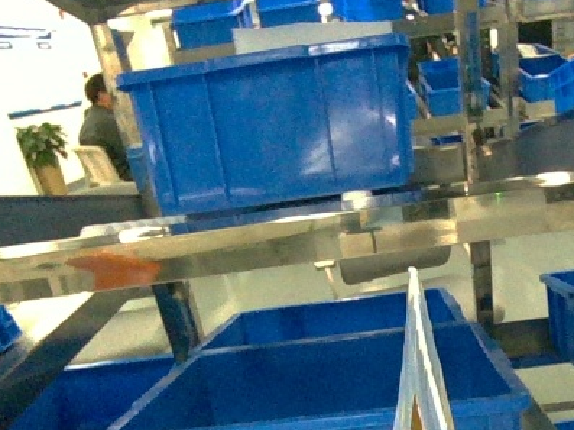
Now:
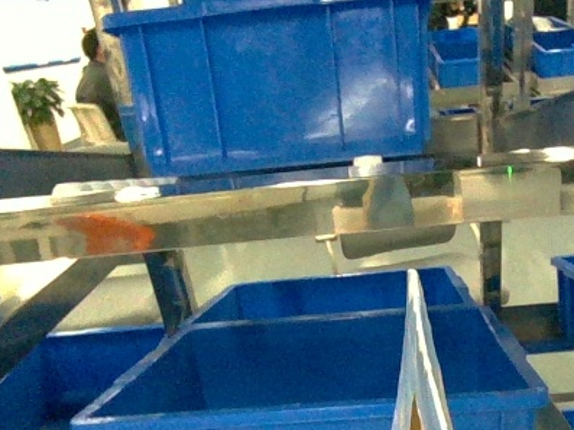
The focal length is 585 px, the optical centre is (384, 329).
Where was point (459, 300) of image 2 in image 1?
[451, 318]
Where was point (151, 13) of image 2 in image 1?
[158, 72]
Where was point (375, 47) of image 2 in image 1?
[359, 92]
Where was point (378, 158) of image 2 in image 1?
[366, 192]
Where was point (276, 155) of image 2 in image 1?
[275, 192]
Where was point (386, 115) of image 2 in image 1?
[373, 151]
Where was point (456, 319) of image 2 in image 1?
[448, 335]
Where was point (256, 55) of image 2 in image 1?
[253, 103]
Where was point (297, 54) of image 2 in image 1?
[290, 101]
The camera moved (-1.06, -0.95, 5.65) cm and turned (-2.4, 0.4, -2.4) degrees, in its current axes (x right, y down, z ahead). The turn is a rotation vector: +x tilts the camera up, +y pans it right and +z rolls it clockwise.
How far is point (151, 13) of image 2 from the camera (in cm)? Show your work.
Same point in image 1: (158, 72)
Lens distortion: small
Without the rotation = (158, 72) rotated by (2.4, -0.4, 2.4) degrees = (160, 32)
Shift in y = 32 - 13 = 19 px
Pixels from centre = 32 - 329 = -297 px
Depth = (focal length · move down - pixels from centre · move ahead) / shift = (585 · (-0.95) - (-297) · 5.65) / 19 = (-555.75 - (-1678.05)) / 19 = 1122.3 / 19 = 59.1 cm
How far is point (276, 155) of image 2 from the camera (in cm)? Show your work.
Same point in image 1: (275, 192)
Lens distortion: small
Without the rotation = (275, 192) rotated by (2.4, -0.4, 2.4) degrees = (276, 161)
Shift in y = 161 - 155 = 6 px, too small to triangulate
Depth by eye ≈ 65.5 cm
